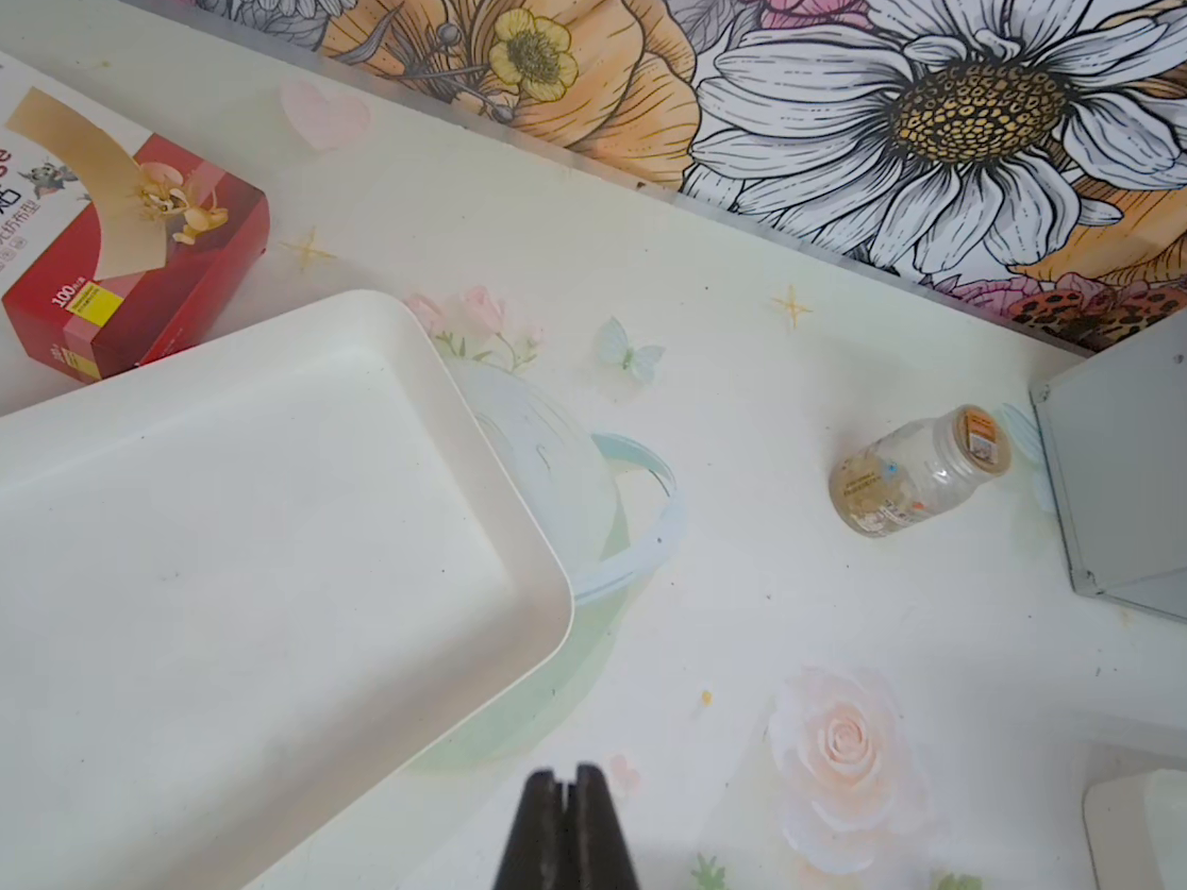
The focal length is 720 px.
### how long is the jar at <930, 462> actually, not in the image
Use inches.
4.0 in

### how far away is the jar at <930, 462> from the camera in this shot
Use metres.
0.398 m

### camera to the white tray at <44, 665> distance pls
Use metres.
0.277 m

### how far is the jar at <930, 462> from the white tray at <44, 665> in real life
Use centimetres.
42.6 cm

